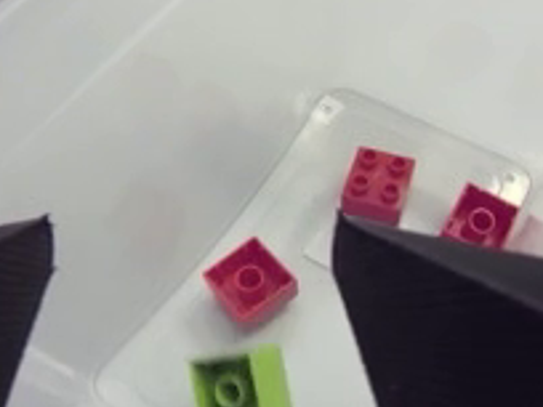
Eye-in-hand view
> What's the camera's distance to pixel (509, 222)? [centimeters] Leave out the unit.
28.3
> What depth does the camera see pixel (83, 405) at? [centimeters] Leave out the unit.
27.7
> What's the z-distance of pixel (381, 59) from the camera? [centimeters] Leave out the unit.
35.0
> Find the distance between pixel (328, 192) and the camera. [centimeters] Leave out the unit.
32.9
